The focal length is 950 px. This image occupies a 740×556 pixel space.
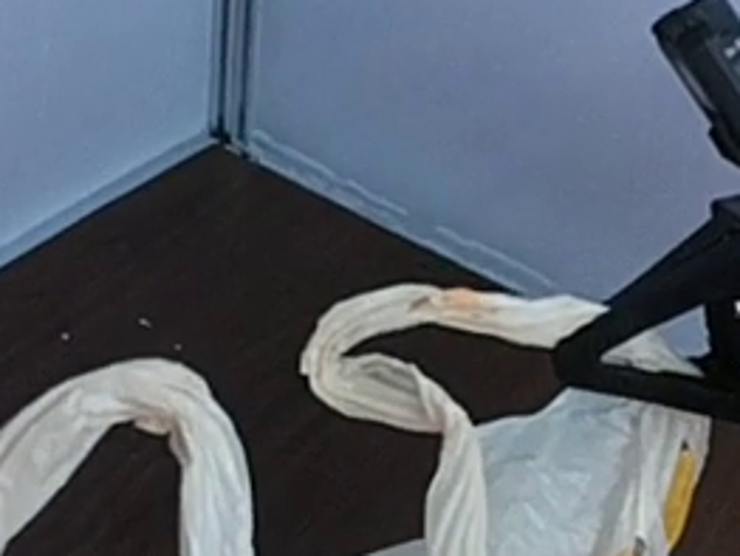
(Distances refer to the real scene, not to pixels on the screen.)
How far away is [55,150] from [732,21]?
60.0cm

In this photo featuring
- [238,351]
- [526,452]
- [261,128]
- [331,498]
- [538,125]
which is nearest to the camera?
[526,452]

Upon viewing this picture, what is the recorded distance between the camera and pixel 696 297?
0.958 ft

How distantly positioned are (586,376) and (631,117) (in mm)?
421

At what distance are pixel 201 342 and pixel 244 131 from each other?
0.988 feet

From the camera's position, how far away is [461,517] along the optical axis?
272mm

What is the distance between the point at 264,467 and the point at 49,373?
16.7cm

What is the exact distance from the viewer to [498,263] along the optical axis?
2.559 ft

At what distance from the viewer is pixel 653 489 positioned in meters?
0.29

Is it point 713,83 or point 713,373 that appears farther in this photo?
point 713,373

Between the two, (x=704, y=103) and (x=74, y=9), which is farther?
(x=74, y=9)

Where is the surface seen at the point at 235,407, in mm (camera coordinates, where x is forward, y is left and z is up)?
(623, 89, -86)

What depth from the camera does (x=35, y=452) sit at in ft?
0.54

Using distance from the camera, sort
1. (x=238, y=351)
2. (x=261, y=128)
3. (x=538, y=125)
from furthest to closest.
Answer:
(x=261, y=128) → (x=538, y=125) → (x=238, y=351)

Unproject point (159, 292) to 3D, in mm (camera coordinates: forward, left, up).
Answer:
(707, 159, -11)

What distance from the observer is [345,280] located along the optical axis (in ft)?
2.43

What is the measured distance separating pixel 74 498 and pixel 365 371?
32.0 cm

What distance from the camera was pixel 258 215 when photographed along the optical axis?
795 mm

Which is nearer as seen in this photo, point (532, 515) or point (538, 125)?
point (532, 515)

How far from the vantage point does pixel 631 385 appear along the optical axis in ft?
1.01

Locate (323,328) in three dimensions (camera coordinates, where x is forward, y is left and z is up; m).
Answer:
(0.305, 0.015, -0.016)

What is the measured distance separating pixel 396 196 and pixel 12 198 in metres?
0.33

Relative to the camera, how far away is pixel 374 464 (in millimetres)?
600
